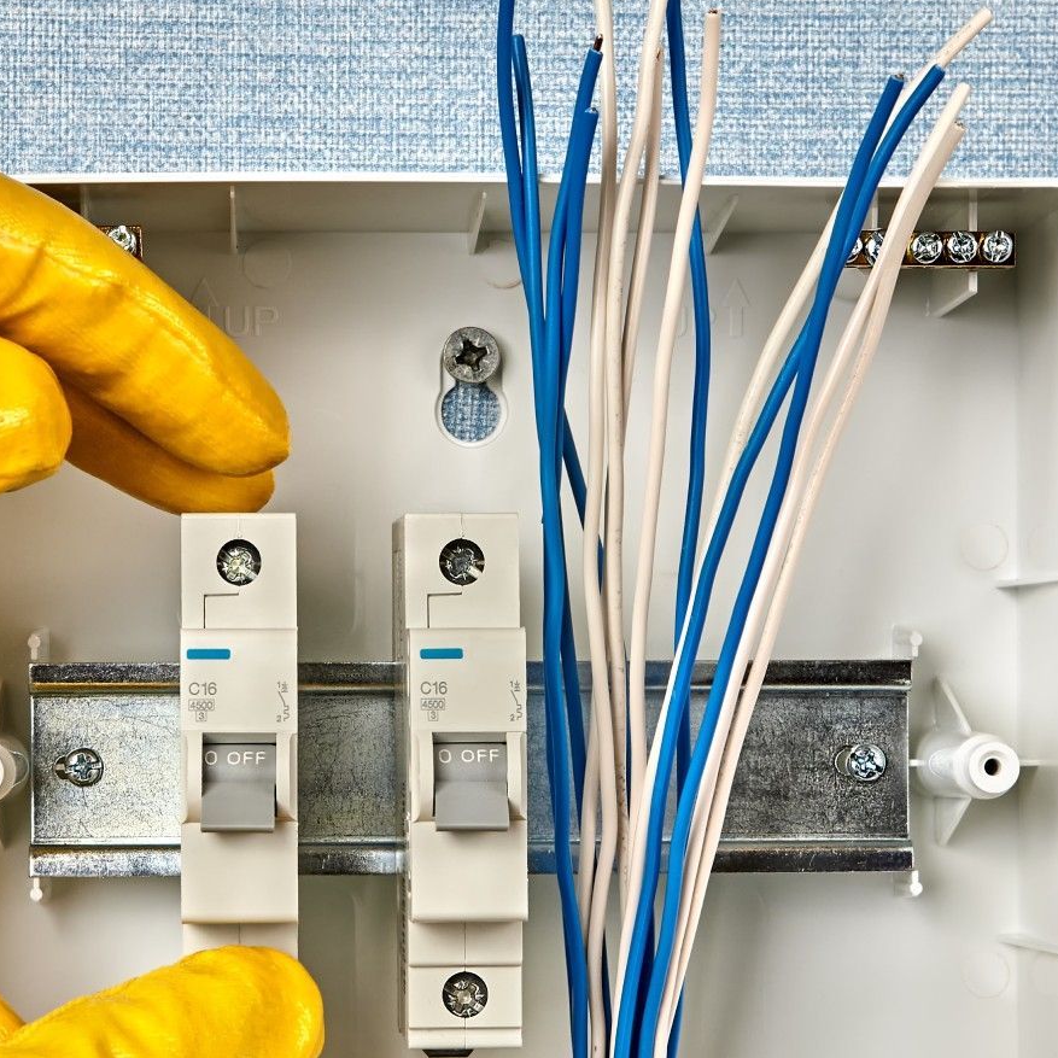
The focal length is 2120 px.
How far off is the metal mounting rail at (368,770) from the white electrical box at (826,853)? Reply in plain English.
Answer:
Around 7.3 cm.
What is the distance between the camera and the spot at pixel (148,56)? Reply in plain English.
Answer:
Roughly 36.5 cm from the viewpoint.
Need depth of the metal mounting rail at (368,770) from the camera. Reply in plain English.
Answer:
The depth is 33.7 cm.
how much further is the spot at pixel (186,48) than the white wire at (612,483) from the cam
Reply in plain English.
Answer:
5.0 cm more distance.
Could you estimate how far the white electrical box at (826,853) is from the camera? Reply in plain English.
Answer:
Somewhere near 33.4 cm.
